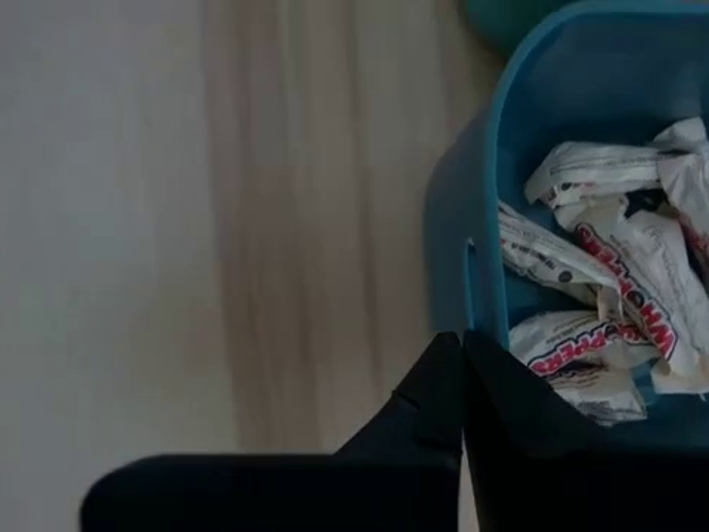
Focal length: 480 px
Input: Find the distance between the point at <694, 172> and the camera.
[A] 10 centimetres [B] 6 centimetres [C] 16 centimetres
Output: [C]
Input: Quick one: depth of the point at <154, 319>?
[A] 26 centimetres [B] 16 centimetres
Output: [B]
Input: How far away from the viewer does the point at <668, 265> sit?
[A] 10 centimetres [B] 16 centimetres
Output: [B]
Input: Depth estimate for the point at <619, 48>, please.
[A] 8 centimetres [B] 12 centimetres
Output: [B]
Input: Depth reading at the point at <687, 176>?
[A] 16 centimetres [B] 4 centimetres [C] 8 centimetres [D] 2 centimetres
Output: [A]
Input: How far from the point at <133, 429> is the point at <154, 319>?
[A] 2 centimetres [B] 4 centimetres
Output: [B]
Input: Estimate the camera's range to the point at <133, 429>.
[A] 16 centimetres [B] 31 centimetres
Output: [A]
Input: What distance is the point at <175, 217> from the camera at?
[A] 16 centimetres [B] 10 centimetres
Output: [A]
